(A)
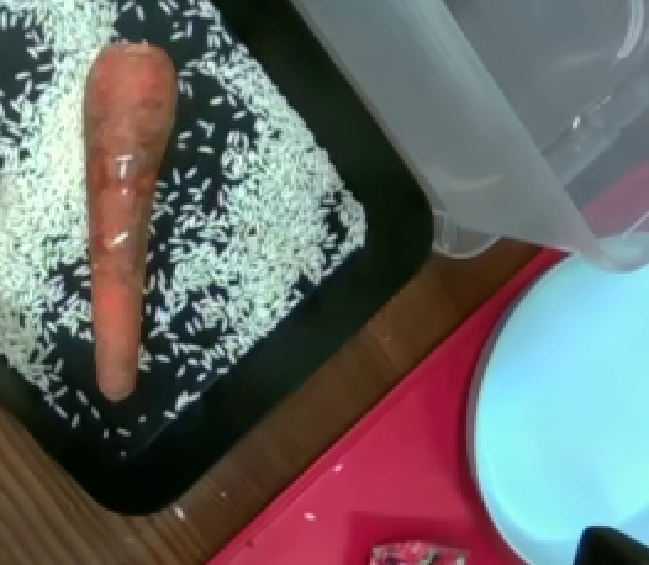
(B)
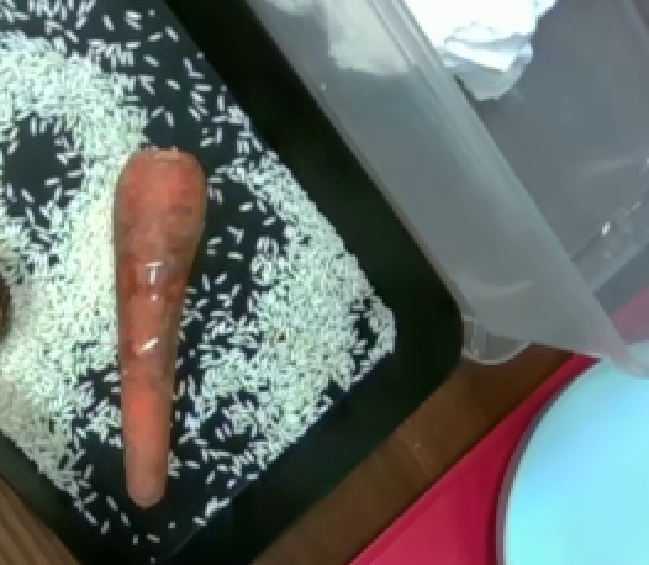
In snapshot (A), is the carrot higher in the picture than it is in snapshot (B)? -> Yes
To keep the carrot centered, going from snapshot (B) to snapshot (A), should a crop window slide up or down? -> Up
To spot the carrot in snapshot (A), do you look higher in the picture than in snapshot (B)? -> Yes
